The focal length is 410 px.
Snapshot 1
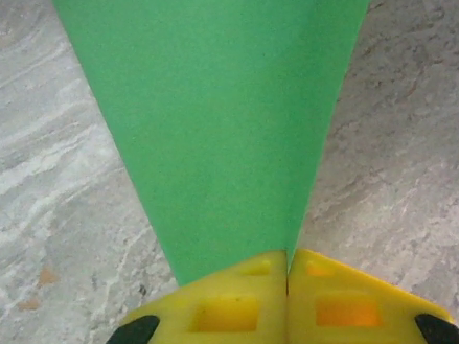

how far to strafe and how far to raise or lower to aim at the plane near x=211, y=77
left 1.9 centimetres, up 3.5 centimetres
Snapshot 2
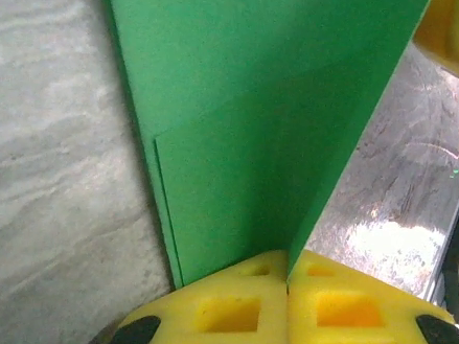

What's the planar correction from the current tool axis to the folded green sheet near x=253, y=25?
left 0.6 centimetres, up 5.4 centimetres
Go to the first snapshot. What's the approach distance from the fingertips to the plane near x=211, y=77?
around 3.2 centimetres
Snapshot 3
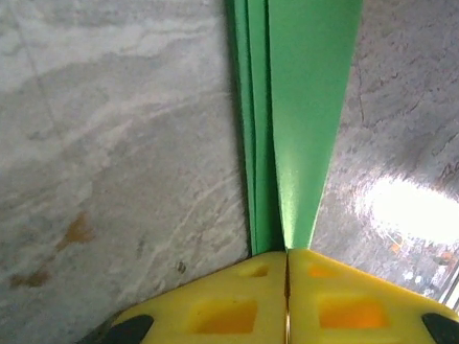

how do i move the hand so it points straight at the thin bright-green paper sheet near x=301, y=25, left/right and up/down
right 0.3 centimetres, up 5.4 centimetres
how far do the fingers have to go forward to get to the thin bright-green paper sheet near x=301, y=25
around 1.1 centimetres
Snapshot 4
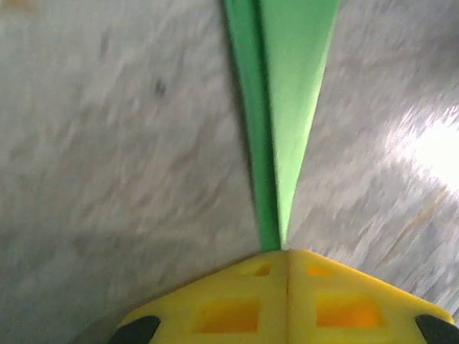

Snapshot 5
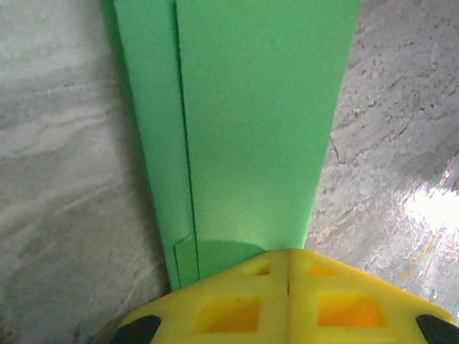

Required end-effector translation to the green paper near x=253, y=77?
left 0.6 centimetres, up 4.7 centimetres, back 0.0 centimetres
